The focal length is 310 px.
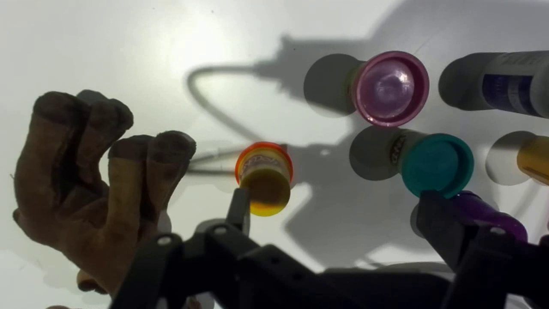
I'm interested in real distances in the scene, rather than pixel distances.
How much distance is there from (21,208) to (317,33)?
0.262 metres

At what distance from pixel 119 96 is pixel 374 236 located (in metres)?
0.264

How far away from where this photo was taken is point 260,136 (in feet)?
0.904

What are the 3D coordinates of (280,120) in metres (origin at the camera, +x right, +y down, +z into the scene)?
(0.004, -0.031, 0.272)

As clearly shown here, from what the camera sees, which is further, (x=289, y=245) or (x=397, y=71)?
(x=289, y=245)

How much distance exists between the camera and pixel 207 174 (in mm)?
284

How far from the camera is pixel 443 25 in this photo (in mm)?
254

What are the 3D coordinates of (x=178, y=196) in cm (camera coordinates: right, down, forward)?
(-9.0, 3.7, 28.9)

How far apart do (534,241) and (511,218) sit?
0.108 metres

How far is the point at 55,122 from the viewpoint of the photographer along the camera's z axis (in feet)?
0.718

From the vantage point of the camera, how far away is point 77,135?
0.237 meters

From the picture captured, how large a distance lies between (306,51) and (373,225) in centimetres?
17.4

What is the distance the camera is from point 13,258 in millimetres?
300

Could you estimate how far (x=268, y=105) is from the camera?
0.268m

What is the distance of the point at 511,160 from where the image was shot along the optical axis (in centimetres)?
29.0

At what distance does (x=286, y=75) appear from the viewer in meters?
0.262

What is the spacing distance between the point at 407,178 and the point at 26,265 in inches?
14.00

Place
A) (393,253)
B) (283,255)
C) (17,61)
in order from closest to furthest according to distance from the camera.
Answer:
(283,255) < (17,61) < (393,253)

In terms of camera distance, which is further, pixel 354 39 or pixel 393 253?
pixel 393 253

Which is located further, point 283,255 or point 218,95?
point 218,95

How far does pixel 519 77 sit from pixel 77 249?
0.346 meters

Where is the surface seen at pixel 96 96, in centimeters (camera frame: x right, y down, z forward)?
(-14.6, -4.9, 25.7)

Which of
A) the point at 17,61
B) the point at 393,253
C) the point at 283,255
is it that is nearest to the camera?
the point at 283,255
